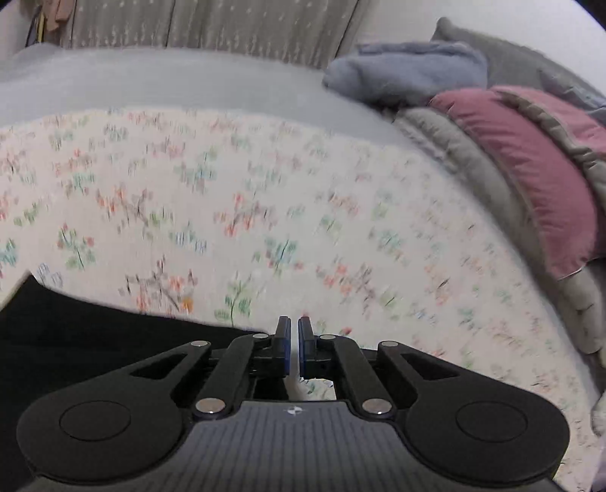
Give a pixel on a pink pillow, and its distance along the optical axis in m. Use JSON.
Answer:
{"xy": [530, 170], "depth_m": 0.379}

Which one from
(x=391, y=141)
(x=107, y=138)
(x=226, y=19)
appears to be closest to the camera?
(x=107, y=138)

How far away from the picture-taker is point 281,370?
0.097m

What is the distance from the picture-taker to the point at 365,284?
8.95 inches

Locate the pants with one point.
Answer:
[76,333]

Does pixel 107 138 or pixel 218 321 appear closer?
pixel 218 321

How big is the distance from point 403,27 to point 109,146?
7.546ft

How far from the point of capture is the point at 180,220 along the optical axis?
8.35 inches

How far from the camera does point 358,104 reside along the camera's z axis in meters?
0.794

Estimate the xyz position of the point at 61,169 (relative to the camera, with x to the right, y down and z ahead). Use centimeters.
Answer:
(-23.6, -8.8, 19.9)

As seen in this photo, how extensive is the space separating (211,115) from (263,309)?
32.6 centimetres

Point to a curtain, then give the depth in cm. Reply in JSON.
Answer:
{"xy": [246, 27], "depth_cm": 147.8}

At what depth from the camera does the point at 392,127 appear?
0.714m

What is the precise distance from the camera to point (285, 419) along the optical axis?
2.22 inches

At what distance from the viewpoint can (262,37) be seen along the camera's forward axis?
1578 millimetres

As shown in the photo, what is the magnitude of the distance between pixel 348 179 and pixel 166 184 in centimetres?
22.6

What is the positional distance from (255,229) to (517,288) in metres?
0.379

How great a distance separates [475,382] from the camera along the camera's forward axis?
6.2cm

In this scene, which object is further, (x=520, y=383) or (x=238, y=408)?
(x=520, y=383)

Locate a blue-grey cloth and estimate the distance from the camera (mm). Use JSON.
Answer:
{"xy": [409, 68], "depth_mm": 756}

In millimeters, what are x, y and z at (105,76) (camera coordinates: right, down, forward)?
(-434, -412, 429)
